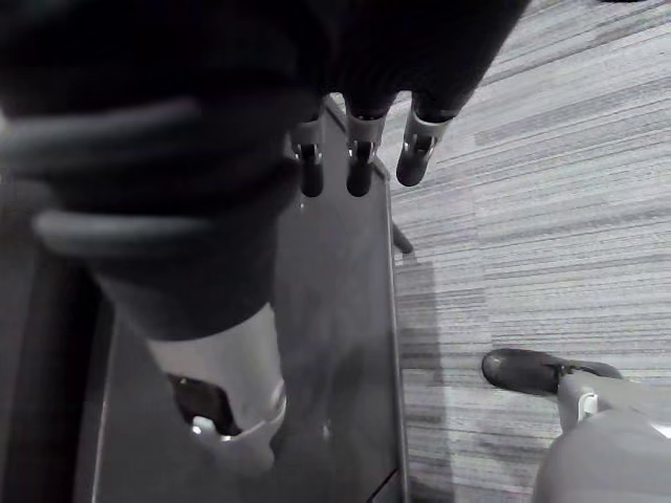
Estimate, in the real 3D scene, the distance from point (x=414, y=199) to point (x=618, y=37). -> ~46.5cm
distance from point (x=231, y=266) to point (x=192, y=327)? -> ~1.8cm
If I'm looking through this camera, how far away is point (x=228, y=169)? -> ~5.0cm
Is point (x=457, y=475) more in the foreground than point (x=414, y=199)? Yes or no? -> yes
